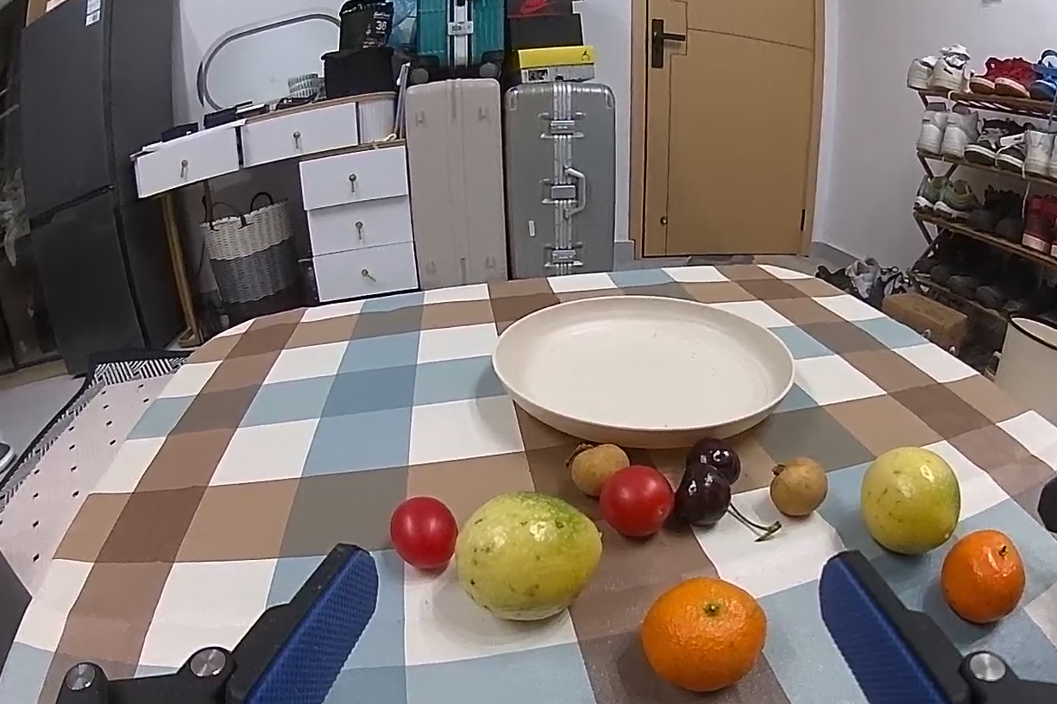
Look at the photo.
To widen the gap between the small brown fruit located at x=800, y=480 and the large yellow-green fruit located at x=526, y=550 by moving only the large yellow-green fruit located at x=526, y=550, should it be shoved left or right in the image? left
A sideways reach starts at the small brown fruit located at x=800, y=480 and ends at the red tomato located at x=421, y=524. Which image direction is that, left or right? left
